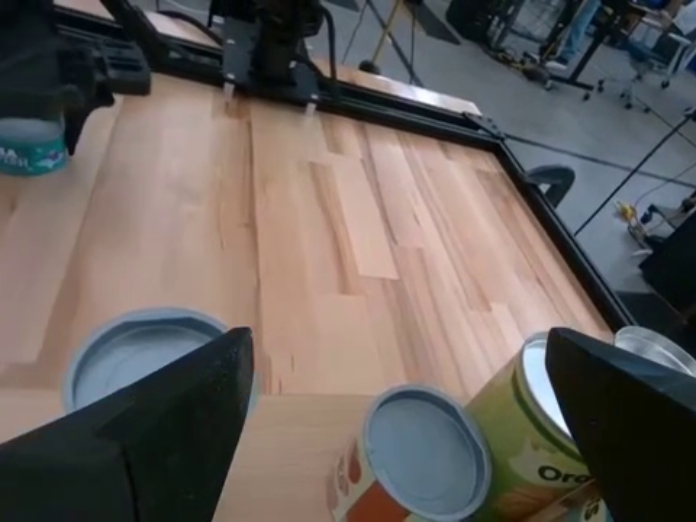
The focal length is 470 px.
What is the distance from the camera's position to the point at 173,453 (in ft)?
0.233

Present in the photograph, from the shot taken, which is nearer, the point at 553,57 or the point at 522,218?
the point at 522,218

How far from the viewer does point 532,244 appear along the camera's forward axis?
58.8 cm

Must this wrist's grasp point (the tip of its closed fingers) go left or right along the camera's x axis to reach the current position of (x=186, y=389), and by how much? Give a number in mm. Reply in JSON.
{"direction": "left", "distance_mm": 40}

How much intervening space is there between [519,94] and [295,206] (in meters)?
3.941

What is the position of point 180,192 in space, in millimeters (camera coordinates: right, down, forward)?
(-155, -64, 441)

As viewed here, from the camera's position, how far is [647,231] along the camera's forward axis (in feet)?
8.986

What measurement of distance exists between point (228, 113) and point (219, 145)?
0.075 m

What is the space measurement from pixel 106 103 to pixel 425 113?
493 mm

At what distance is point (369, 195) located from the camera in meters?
0.544

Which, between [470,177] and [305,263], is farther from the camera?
[470,177]

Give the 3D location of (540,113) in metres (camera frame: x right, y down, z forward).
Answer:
(1.543, -1.179, 3.707)

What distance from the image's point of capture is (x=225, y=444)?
0.089 m

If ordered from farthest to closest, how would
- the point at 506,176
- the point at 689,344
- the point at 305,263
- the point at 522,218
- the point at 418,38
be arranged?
the point at 418,38 → the point at 689,344 → the point at 506,176 → the point at 522,218 → the point at 305,263

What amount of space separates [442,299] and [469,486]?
0.831 ft

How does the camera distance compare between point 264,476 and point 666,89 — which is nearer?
point 264,476

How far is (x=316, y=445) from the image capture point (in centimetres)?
25.9

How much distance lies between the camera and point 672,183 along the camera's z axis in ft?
11.476

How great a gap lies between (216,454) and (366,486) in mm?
138

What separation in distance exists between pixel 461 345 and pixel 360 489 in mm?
230

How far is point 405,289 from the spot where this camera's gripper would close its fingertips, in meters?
0.339

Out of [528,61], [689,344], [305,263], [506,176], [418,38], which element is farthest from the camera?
[528,61]

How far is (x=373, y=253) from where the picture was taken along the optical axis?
1.541ft

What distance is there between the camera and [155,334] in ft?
0.611

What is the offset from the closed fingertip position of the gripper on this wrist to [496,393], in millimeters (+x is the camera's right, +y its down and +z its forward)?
(59, 46, 118)

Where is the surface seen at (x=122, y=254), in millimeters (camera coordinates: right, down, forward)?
(-173, -5, 367)

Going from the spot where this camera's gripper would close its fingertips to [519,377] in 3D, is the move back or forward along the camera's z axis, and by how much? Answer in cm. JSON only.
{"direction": "forward", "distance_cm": 10.4}
